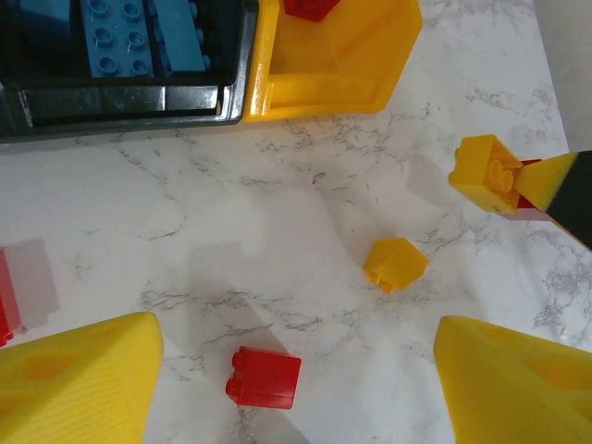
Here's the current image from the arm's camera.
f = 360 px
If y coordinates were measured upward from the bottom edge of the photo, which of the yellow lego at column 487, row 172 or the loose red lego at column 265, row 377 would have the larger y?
the yellow lego

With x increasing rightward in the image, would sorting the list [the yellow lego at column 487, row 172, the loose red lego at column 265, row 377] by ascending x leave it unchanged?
no

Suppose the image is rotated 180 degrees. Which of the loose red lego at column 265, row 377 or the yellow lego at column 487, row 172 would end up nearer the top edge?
the loose red lego

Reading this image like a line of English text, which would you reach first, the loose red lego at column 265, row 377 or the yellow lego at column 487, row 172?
the loose red lego

